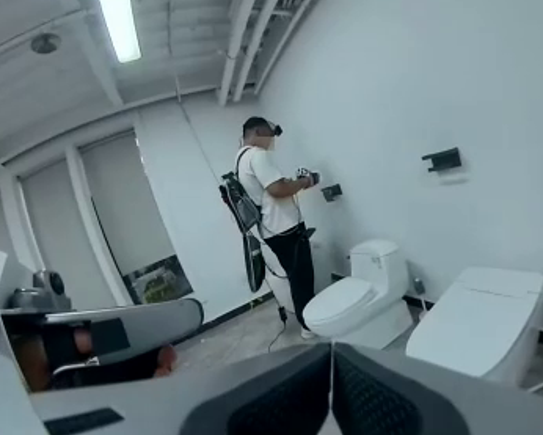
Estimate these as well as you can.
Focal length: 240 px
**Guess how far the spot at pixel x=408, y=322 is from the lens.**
1.37 m

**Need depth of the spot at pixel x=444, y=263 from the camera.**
1.17 m

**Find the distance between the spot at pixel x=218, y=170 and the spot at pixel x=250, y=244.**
1.43 m

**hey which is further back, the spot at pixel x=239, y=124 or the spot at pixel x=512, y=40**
the spot at pixel x=239, y=124

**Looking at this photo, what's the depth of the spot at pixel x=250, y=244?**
1.75 m

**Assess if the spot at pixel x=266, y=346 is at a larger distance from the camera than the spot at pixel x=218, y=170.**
no

